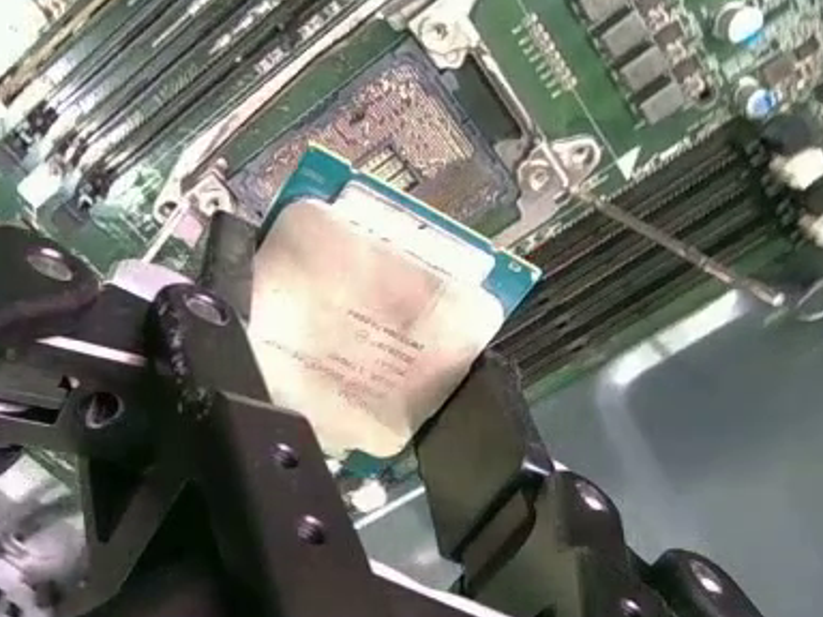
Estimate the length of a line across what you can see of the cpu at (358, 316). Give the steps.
Physical size ~ 4.3 cm
Edges: (255, 257), (461, 376)
Apparent size = sqrt((461 - 255)**2 + (376 - 257)**2) = 238 px
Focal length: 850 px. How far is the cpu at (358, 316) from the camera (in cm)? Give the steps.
Distance from the camera = focal length * physical size / apparent size = 850 * 4.3 / 238 = 15.4 cm
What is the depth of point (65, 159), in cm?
21.3
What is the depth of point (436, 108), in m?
0.211
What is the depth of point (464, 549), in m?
0.135
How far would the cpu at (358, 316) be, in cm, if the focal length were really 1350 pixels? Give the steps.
Distance from the camera = focal length * physical size / apparent size = 1350 * 4.3 / 238 = 24.4 cm
